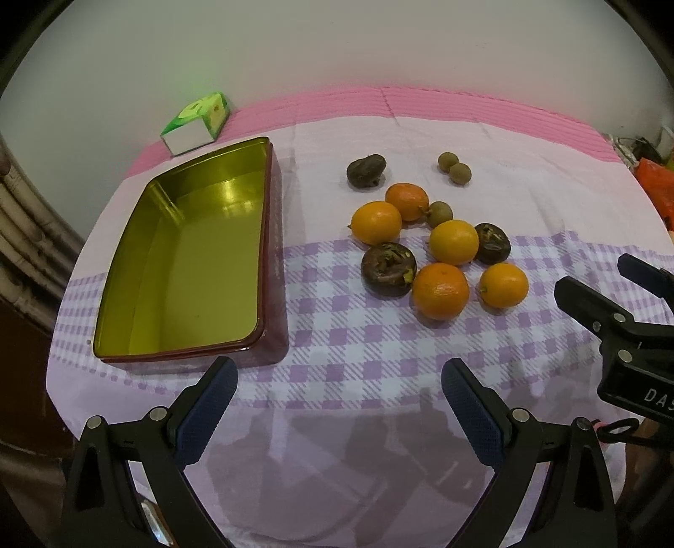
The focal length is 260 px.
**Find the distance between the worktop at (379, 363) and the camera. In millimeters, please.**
Approx. 171 mm

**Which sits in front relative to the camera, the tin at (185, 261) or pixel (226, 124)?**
The tin at (185, 261)

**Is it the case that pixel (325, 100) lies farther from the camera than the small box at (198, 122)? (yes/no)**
Yes

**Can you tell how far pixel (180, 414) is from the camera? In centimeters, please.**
Approx. 6.4 cm

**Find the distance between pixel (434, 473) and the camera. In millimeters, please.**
Approx. 129 mm

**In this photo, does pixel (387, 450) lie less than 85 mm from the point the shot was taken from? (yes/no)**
No

